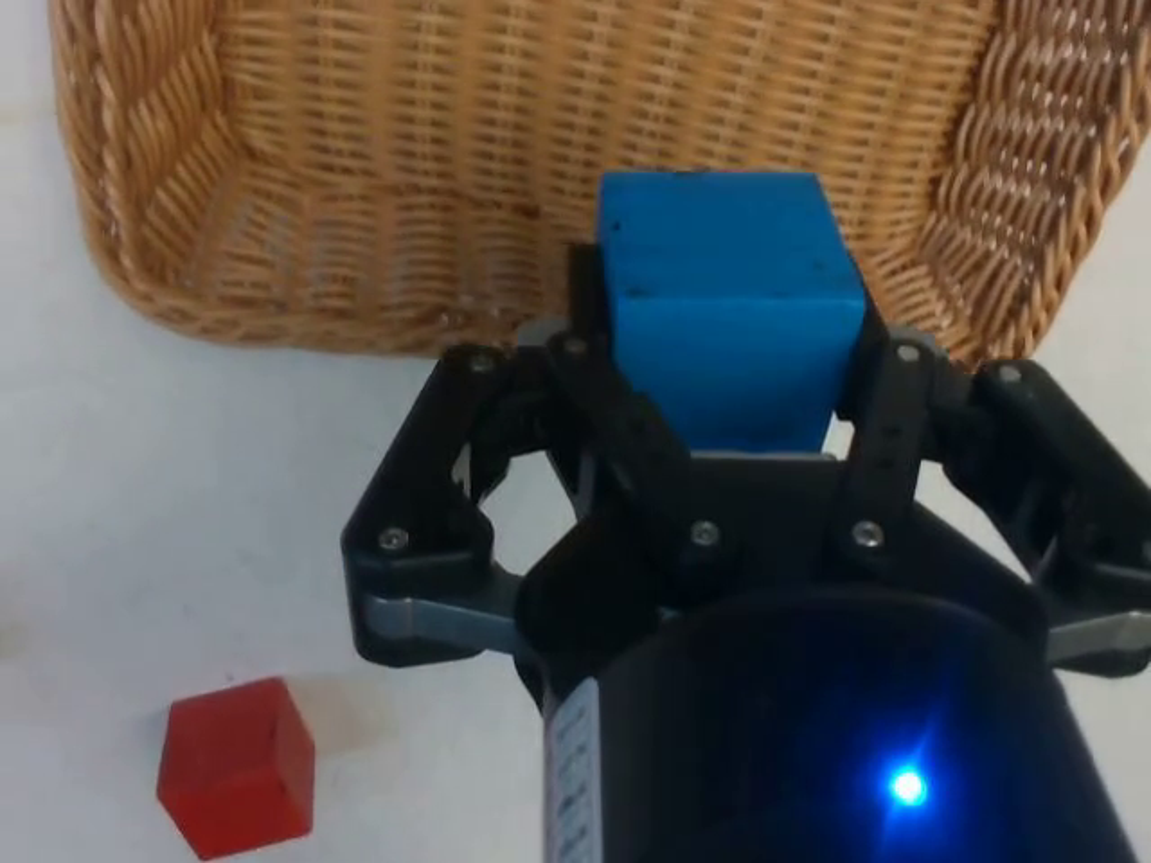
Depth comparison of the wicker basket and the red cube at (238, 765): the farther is the red cube.
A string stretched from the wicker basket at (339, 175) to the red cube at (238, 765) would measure 24.5 cm.
